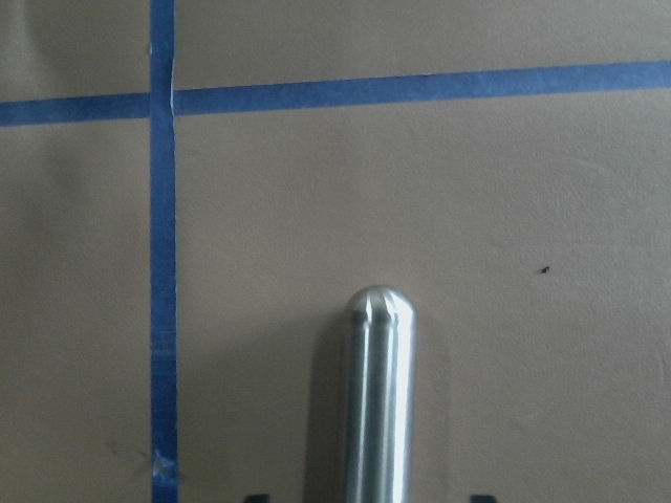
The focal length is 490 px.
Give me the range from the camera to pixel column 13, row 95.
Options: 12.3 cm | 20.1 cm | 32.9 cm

20.1 cm

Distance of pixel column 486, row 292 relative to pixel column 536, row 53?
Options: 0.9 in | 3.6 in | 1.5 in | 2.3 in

3.6 in

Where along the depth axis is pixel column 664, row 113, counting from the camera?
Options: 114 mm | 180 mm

180 mm

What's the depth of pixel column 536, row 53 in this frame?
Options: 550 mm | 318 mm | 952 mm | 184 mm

184 mm

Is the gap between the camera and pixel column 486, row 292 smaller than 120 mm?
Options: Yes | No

No

